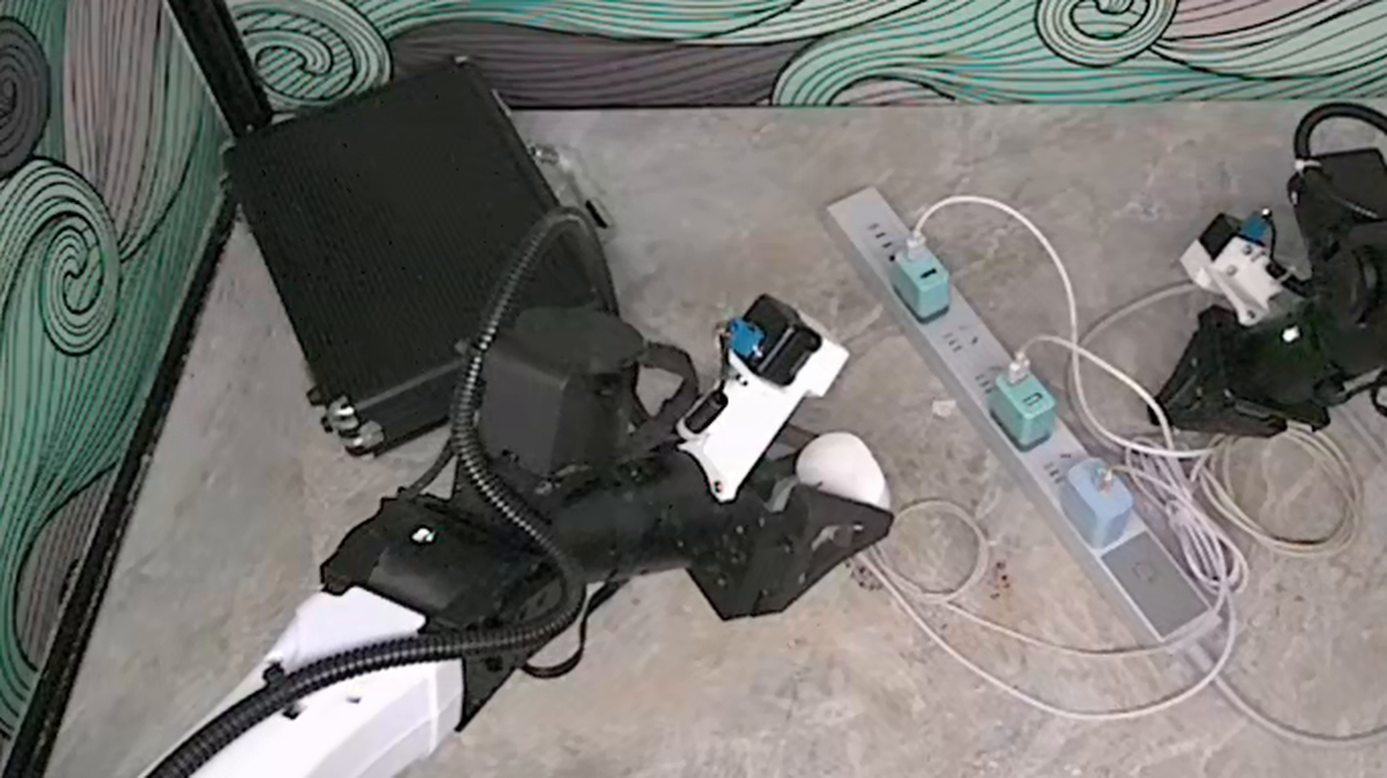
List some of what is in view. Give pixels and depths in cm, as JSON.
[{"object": "small teal usb charger", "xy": [925, 290], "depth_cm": 103.5}, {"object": "white usb cable", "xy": [1229, 612], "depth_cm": 91.9}, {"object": "beige coiled cable", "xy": [1211, 732], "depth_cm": 89.9}, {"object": "black metal box", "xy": [382, 189], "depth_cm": 110.8}]
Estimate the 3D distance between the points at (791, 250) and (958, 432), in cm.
20.7
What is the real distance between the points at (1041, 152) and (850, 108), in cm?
16.9
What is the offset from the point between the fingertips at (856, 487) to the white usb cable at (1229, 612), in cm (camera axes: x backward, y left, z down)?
-13.4, -23.0, 10.1
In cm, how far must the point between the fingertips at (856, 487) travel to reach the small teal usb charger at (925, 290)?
27.1
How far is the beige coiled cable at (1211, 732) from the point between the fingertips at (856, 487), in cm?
29.6
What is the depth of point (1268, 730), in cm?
89.6
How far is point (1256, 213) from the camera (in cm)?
98.8
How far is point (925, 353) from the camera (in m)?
1.06
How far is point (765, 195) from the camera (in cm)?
118.8
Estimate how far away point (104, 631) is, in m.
0.94
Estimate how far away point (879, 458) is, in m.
1.02
